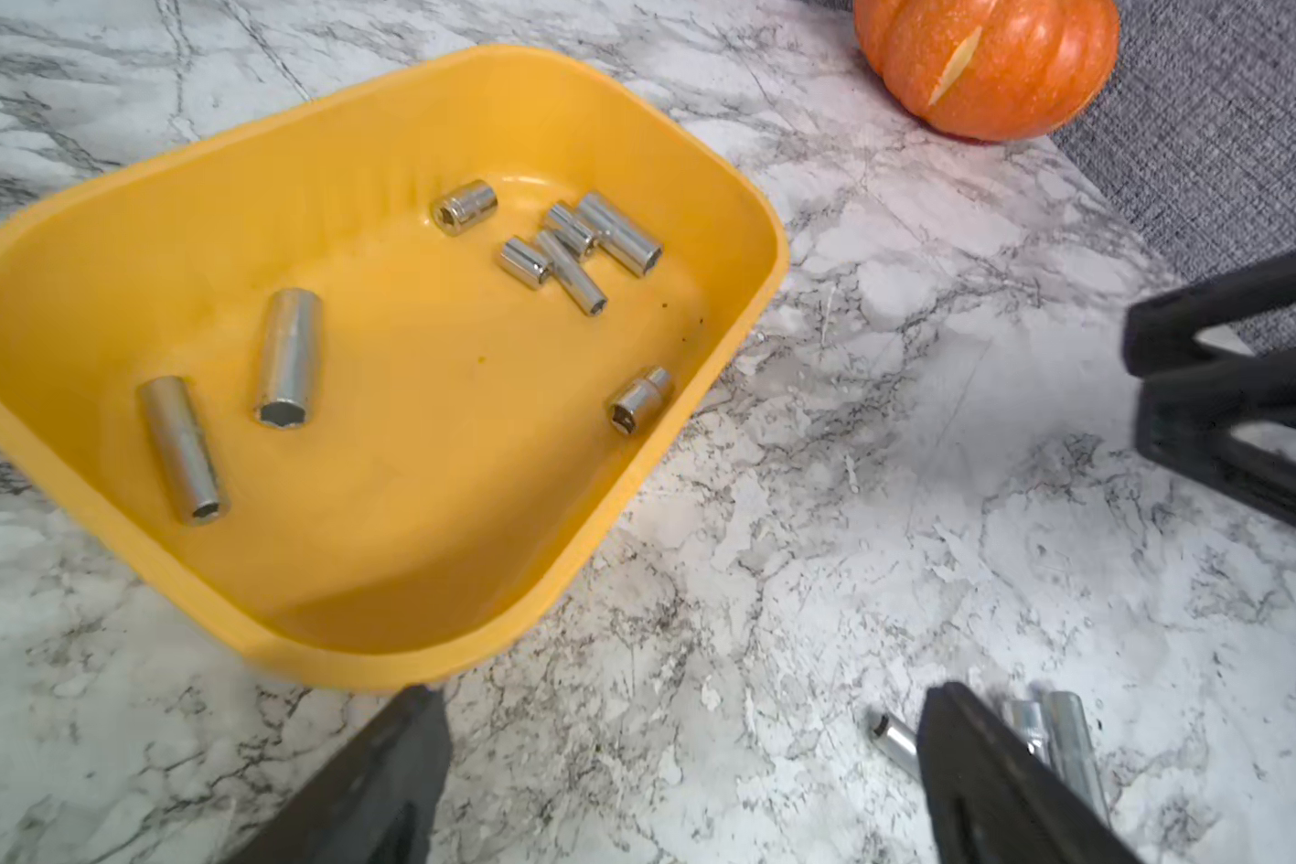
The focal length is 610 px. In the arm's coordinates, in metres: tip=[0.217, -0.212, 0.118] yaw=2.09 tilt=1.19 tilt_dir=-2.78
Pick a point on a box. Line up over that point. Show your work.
Box: pixel (461, 372)
Where the gripper would land: (534, 795)
Offset right in the image: about -0.046 m
Offset up in the image: about 0.124 m
Image right, in the arm's axes = (cos(yaw), sin(yaw)) = (cos(2.09), sin(2.09)) = (-0.496, 0.868)
Image up, in the arm's axes = (-sin(yaw), cos(yaw)) = (-0.868, -0.496)
Move = offset right * image right + offset up * image up = -0.046 * (-0.496, 0.868) + 0.124 * (-0.868, -0.496) = (-0.085, -0.101) m
Target = tip + move = (0.217, -0.212) + (-0.085, -0.101) = (0.132, -0.313) m
Distance to move = sqrt((-0.085)^2 + (-0.101)^2) = 0.132 m
Lined up before the move (within 0.02 m)? 0.132 >= 0.02, so no
